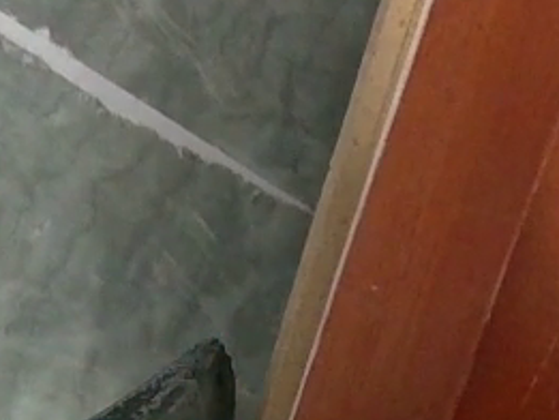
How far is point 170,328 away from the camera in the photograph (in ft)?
0.549

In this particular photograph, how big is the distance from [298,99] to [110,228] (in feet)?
0.126

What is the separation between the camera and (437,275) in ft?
0.320

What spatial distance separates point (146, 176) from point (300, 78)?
0.102 feet

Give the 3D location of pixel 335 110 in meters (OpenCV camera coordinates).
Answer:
(0.011, -0.018, 0.167)

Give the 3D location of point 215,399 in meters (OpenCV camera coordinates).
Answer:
(-0.009, 0.027, 0.134)

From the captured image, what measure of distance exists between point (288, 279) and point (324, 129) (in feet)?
0.094

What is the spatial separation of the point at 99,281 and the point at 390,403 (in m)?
0.073

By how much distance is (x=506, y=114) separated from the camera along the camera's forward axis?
9.4 cm

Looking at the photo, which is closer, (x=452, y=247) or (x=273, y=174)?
(x=452, y=247)

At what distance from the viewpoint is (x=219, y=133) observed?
16.0 cm

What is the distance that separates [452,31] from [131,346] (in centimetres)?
9.4

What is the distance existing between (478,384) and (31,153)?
0.270 ft

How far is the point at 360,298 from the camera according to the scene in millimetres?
100

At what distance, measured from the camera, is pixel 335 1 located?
16.1cm

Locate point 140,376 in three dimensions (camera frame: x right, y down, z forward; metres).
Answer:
(-0.024, 0.030, 0.168)

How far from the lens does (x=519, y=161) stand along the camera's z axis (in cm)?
9.4

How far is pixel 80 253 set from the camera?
6.20 inches

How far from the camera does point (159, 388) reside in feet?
0.416
